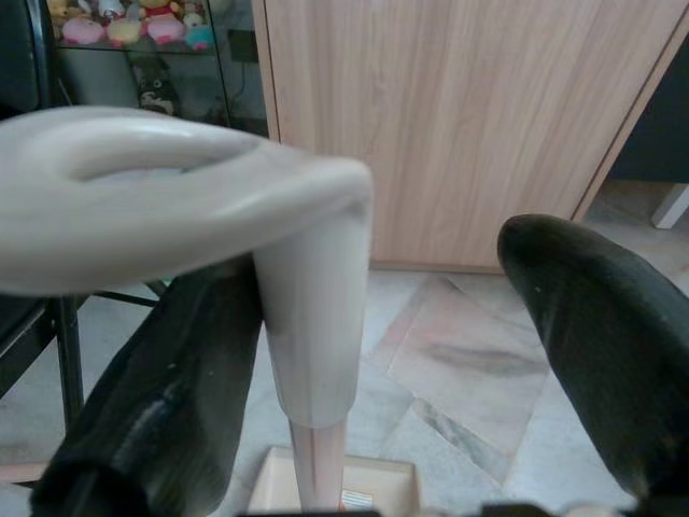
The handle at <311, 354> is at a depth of 94mm.
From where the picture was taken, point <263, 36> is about 614mm away.
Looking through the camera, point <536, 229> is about 90mm away.
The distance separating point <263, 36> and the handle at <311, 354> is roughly 624mm.
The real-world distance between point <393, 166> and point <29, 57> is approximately 534mm.
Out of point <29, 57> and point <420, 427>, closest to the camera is point <29, 57>.
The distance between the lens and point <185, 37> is 874mm.
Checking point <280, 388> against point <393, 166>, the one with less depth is point <280, 388>.
